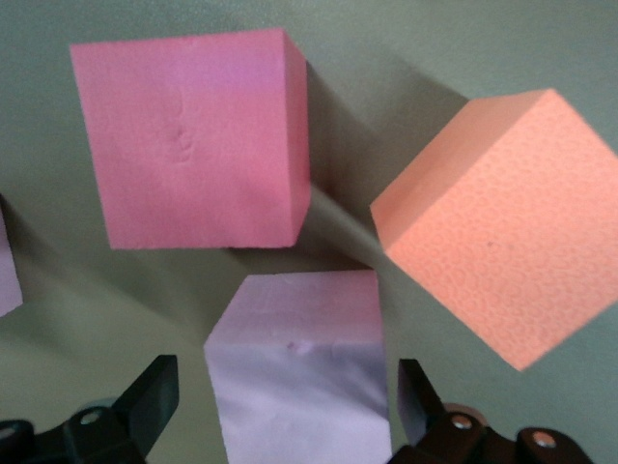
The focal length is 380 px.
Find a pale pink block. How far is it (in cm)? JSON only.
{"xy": [498, 219], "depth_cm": 10.1}
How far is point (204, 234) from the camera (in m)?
0.11
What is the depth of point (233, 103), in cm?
10.0
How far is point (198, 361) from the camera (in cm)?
20.1
